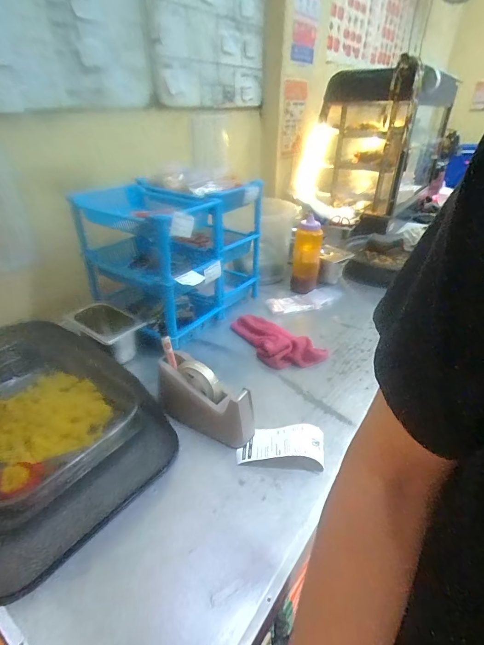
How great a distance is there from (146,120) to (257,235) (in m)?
0.542

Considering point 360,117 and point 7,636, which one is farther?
point 360,117

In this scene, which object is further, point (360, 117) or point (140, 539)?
point (360, 117)

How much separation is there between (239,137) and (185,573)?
57.53 inches

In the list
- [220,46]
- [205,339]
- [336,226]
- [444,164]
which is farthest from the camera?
[444,164]

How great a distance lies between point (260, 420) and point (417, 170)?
180.7 centimetres

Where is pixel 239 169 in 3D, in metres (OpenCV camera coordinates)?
(-0.009, -0.692, 1.554)

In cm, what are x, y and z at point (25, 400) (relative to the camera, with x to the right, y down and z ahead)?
(-39.6, 14.4, 63.2)

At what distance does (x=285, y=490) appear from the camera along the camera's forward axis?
541mm

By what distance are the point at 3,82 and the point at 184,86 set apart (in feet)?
1.721

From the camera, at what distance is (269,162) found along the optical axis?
1608 millimetres

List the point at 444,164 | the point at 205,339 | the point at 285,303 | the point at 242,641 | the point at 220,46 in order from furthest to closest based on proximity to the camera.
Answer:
the point at 444,164 → the point at 220,46 → the point at 285,303 → the point at 205,339 → the point at 242,641

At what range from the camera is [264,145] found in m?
1.536

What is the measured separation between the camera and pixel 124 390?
66.1 cm

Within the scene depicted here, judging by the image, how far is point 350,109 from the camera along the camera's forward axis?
137.5 centimetres

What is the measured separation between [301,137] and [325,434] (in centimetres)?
142.4

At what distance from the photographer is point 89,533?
47.9cm

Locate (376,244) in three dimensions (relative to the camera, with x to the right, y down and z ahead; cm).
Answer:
(50.0, -29.2, 128.4)

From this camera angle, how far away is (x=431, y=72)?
1179mm

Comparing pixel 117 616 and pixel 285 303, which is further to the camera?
pixel 285 303

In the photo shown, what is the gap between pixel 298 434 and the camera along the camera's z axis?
61.1cm

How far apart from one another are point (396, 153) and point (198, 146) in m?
0.766

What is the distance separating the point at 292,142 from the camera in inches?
61.28
